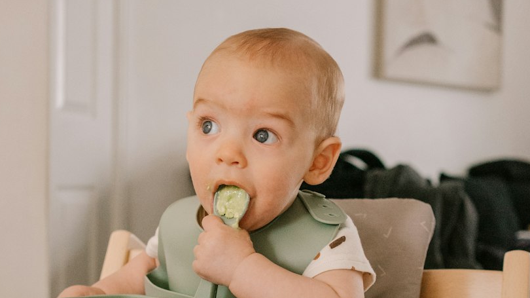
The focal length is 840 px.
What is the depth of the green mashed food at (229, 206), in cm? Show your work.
Edge pixels: (233, 185), (233, 227)
Actual span ≈ 4.1 cm
Apparent span = 227 - 185 = 42 px
Depth = focal length * actual span / apparent span = 840 * 4.1 / 42 = 82.0 cm
